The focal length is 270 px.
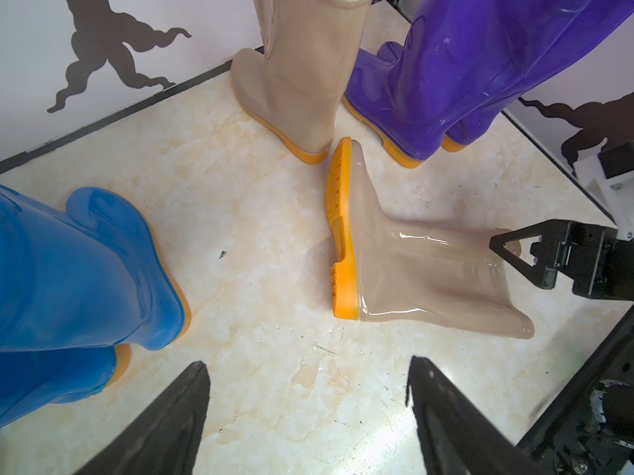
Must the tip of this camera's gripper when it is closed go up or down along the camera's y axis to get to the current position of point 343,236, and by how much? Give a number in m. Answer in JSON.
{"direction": "up", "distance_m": 0.049}

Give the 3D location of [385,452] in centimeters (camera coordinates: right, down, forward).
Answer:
(8.4, 24.7, 34.0)

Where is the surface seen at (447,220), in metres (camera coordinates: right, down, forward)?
(0.214, -0.027, 0.447)

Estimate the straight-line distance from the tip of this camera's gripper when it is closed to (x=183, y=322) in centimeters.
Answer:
29.1

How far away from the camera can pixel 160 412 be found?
0.225 ft

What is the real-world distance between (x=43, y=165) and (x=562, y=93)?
90.0cm

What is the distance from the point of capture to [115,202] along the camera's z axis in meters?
0.352

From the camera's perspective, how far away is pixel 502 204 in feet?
1.532

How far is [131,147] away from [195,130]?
10.4 centimetres

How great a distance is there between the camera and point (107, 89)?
426mm

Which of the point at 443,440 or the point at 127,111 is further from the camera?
the point at 127,111

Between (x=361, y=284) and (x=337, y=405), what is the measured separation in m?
0.150

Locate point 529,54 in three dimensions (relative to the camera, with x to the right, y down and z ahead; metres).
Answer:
(0.221, -0.179, 0.281)

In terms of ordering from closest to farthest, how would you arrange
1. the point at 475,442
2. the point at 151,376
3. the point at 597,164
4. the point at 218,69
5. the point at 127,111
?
1. the point at 475,442
2. the point at 597,164
3. the point at 151,376
4. the point at 127,111
5. the point at 218,69

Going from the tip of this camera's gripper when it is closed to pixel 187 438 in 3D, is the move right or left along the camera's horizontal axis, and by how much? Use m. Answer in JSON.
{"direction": "left", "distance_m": 0.036}

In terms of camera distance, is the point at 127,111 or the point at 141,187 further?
the point at 127,111

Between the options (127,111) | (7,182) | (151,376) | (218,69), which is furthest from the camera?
(218,69)

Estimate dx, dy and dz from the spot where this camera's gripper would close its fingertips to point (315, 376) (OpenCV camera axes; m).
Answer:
(0.002, 0.123, 0.258)

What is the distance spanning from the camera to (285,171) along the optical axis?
17.24 inches

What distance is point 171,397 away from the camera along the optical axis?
0.074 m

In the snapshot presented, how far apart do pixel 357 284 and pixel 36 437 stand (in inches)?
16.08

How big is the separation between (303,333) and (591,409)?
38.7 cm

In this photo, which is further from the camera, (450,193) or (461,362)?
(450,193)

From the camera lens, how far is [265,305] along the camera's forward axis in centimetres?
37.3

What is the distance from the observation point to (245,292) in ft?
1.230

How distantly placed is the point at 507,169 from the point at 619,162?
222 mm

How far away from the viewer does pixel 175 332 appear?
12.65 inches
